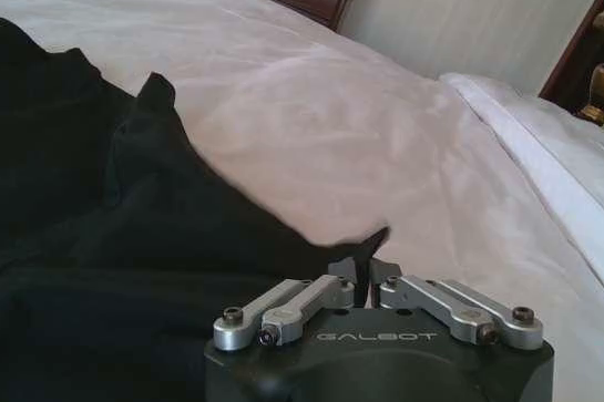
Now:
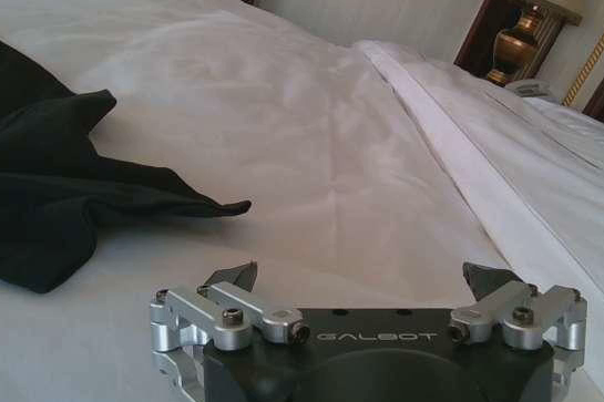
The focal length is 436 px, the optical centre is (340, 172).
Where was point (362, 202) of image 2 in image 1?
[498, 293]
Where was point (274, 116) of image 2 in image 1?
[386, 174]
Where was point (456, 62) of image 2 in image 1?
[542, 95]
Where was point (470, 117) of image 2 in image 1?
[601, 181]
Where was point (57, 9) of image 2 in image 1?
[172, 50]
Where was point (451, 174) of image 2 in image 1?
[582, 250]
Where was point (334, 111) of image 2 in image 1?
[443, 165]
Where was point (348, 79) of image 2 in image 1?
[449, 122]
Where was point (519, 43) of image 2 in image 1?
out of view
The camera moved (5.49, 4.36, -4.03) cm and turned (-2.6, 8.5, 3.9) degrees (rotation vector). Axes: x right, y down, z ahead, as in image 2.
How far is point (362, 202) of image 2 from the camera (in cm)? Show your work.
In image 1: (498, 293)
Lens distortion: small
Corrected for the turn = (498, 293) rotated by (2.6, -8.5, -3.9) degrees = (434, 259)
Parallax in x = 434 - 362 = 72 px
Pixels from centre = 434 - 340 = 94 px
Depth = (focal length × move right - pixels from centre × move ahead) / parallax = (436 × 5.49 - 94 × (-4.03)) / 72 = (2393.64 - (-378.82)) / 72 = 2772.46 / 72 = 38.5 cm
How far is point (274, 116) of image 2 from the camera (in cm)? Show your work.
In image 1: (386, 174)
Lens distortion: small
Corrected for the turn = (386, 174) rotated by (2.6, -8.5, -3.9) degrees = (321, 153)
Parallax in x = 321 - 274 = 47 px
Pixels from centre = 321 - 340 = -19 px
Depth = (focal length × move right - pixels from centre × move ahead) / parallax = (436 × 5.49 - (-19) × (-4.03)) / 47 = (2393.64 - 76.57) / 47 = 2317.07 / 47 = 49.3 cm
